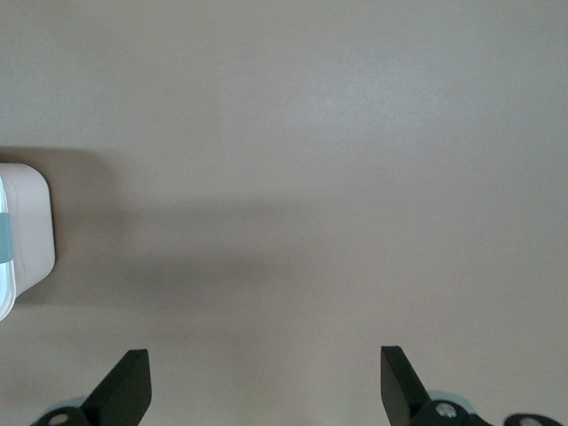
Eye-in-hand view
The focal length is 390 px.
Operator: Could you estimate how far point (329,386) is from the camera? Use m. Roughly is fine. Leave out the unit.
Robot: 0.68
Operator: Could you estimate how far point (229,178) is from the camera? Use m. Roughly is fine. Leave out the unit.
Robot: 0.62
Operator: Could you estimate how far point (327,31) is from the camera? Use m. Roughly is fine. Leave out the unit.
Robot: 0.57
